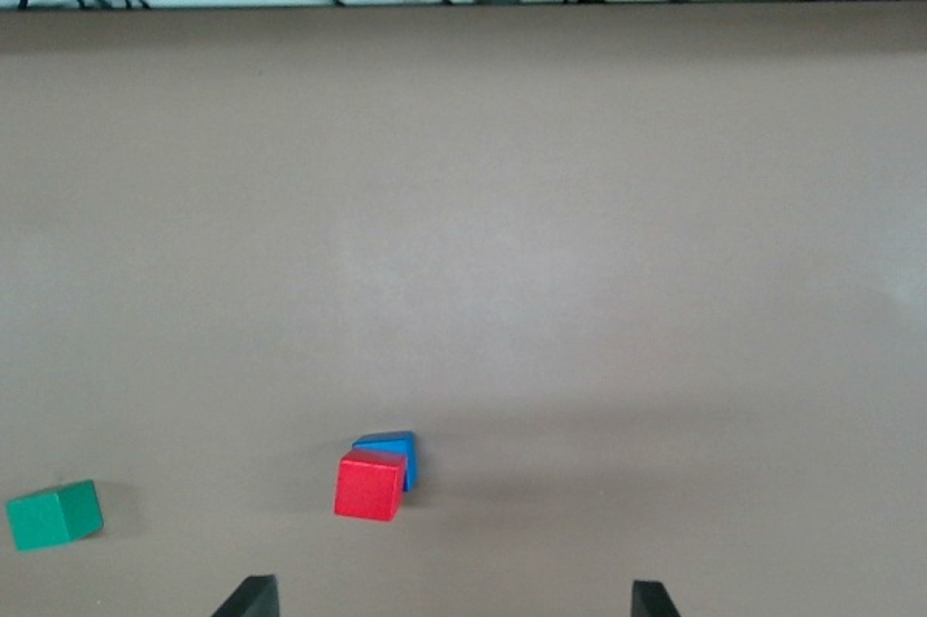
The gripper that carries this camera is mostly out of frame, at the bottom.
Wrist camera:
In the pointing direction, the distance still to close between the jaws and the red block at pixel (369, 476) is 32.5 cm.
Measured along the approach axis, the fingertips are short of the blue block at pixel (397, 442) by 38.1 cm.
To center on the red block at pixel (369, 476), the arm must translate left.
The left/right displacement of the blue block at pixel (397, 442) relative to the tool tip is 7.9 cm to the left.
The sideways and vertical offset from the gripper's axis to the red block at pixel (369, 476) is 9.3 cm to the left and 6.2 cm down.
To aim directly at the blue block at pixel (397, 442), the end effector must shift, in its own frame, down.
